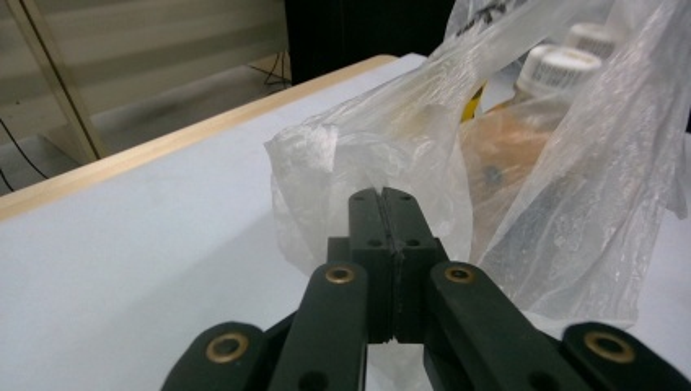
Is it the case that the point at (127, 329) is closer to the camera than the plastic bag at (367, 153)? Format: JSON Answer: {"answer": false}
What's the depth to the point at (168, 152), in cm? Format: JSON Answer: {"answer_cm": 40}
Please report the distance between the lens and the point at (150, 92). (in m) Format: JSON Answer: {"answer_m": 1.43}
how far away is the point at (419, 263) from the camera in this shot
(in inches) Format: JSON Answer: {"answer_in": 3}
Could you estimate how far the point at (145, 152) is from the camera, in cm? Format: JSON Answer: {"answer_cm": 40}
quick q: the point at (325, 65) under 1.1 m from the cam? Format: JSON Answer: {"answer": false}
